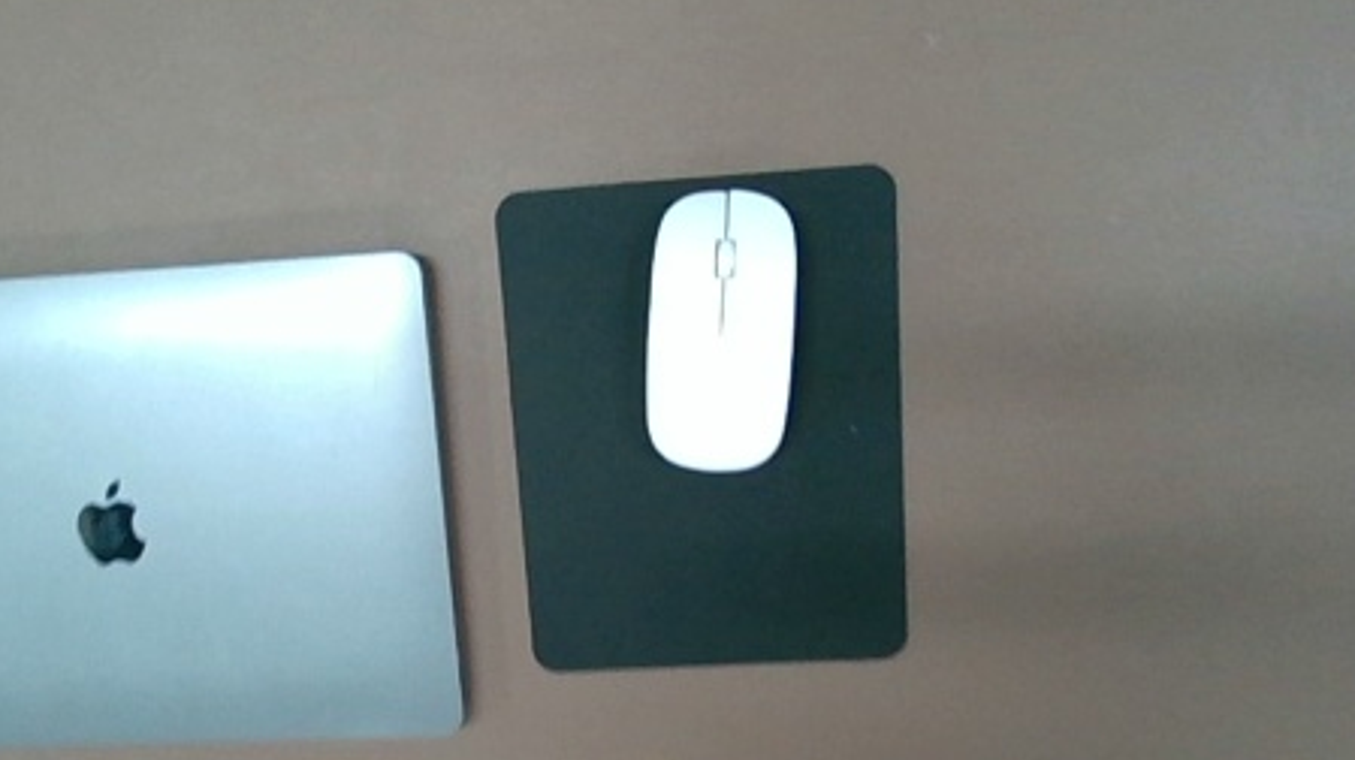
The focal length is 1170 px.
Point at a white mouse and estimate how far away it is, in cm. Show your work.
Location: (725, 242)
Edges: (712, 472), (730, 192)
Size in pixels = √((730 − 712)² + (472 − 192)²) = 281 px
Real size ≈ 11.2 cm
Depth = focal length × real size / size in pixels = 1170 × 11.2 / 281 = 46.6 cm
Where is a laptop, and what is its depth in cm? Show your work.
Location: (104, 505)
Edges: (90, 275), (122, 739)
Size in pixels = √((122 − 90)² + (739 − 275)²) = 465 px
Real size ≈ 21.0 cm
Depth = focal length × real size / size in pixels = 1170 × 21.0 / 465 = 52.8 cm
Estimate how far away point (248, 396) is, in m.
0.50
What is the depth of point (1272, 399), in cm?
47.8
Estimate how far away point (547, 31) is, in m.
0.47
